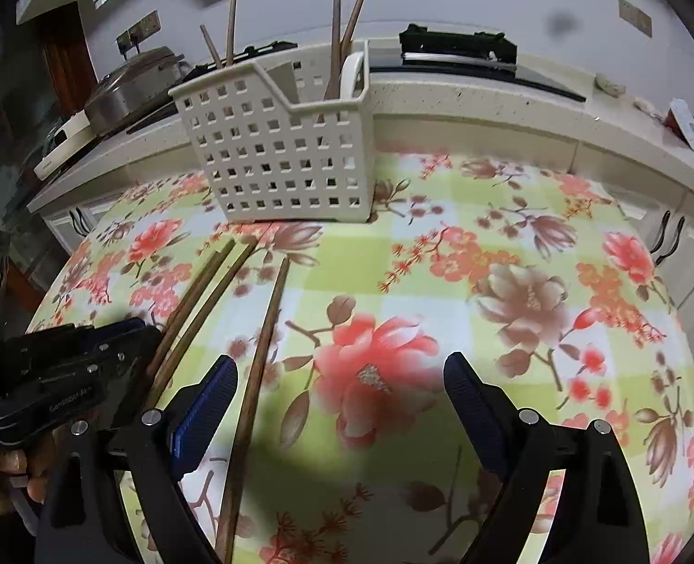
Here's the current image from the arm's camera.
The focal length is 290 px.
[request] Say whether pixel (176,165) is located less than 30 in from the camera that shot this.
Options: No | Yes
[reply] Yes
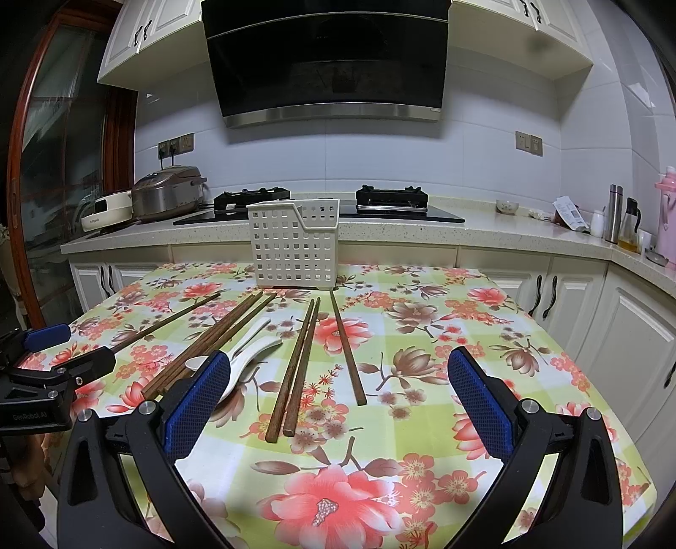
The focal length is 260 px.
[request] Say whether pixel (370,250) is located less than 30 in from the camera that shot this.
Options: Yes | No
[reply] Yes
